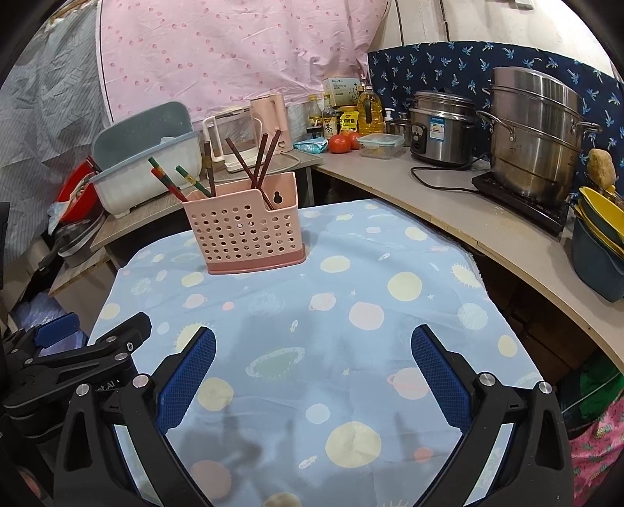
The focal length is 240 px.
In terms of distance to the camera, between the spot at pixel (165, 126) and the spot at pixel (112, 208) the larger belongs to the spot at pixel (165, 126).
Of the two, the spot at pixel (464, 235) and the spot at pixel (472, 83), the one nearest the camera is the spot at pixel (464, 235).
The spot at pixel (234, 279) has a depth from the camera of 0.401 metres.
